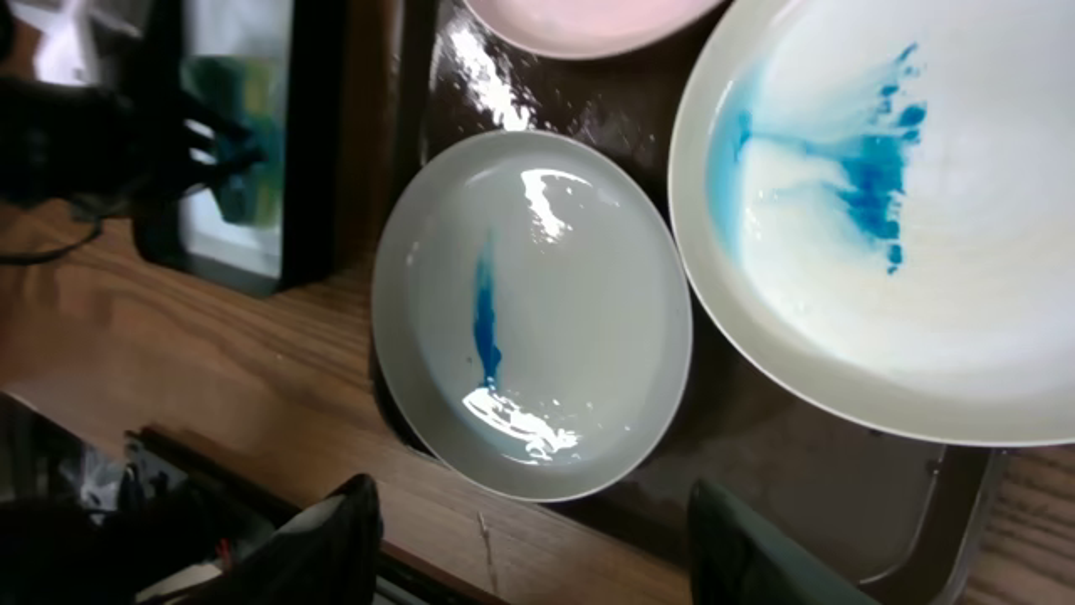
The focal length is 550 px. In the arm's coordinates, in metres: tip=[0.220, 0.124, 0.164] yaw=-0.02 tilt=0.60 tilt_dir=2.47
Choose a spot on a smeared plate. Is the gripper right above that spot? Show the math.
Smeared plate: at (531, 308)
Going straight down, the gripper lands at: (716, 354)
Offset right in the picture ≈ -0.093 m
Offset up in the picture ≈ 0.015 m
Picture right, in the arm's axes = (cos(yaw), sin(yaw)) = (cos(-0.02), sin(-0.02)) = (1.000, -0.020)
Picture up, in the arm's axes = (-sin(yaw), cos(yaw)) = (0.020, 1.000)
Move = offset right × picture right + offset up × picture up = -0.093 × (1.000, -0.020) + 0.015 × (0.020, 1.000) = (-0.093, 0.017) m
Goal = tip + move = (0.220, 0.124) + (-0.093, 0.017) = (0.127, 0.141) m
Length of the move = √((-0.093)² + 0.017²) = 0.095 m
Lined up (within 0.02 m)? 0.095 ≥ 0.02, so no
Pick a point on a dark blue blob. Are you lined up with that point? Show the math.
Dark blue blob: at (482, 274)
Going straight down, the gripper lands at: (716, 354)
Offset right in the picture ≈ -0.125 m
Offset up in the picture ≈ 0.033 m
Picture right, in the arm's axes = (cos(yaw), sin(yaw)) = (cos(-0.02), sin(-0.02)) = (1.000, -0.020)
Picture up, in the arm's axes = (-sin(yaw), cos(yaw)) = (0.020, 1.000)
Move = offset right × picture right + offset up × picture up = -0.125 × (1.000, -0.020) + 0.033 × (0.020, 1.000) = (-0.124, 0.036) m
Goal = tip + move = (0.220, 0.124) + (-0.124, 0.036) = (0.096, 0.160) m
Length of the move = √((-0.124)² + 0.036²) = 0.129 m
Lined up (within 0.02 m)? 0.129 ≥ 0.02, so no
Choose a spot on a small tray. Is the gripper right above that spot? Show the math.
Small tray: at (879, 498)
Going straight down, the gripper lands at: (716, 354)
Offset right in the picture ≈ 0.064 m
Offset up in the picture ≈ -0.053 m
Picture right, in the arm's axes = (cos(yaw), sin(yaw)) = (cos(-0.02), sin(-0.02)) = (1.000, -0.020)
Picture up, in the arm's axes = (-sin(yaw), cos(yaw)) = (0.020, 1.000)
Move = offset right × picture right + offset up × picture up = 0.064 × (1.000, -0.020) + (-0.053) × (0.020, 1.000) = (0.063, -0.054) m
Goal = tip + move = (0.220, 0.124) + (0.063, -0.054) = (0.283, 0.070) m
Length of the move = √(0.063² + (-0.054)²) = 0.083 m
Lined up (within 0.02 m)? 0.083 ≥ 0.02, so no
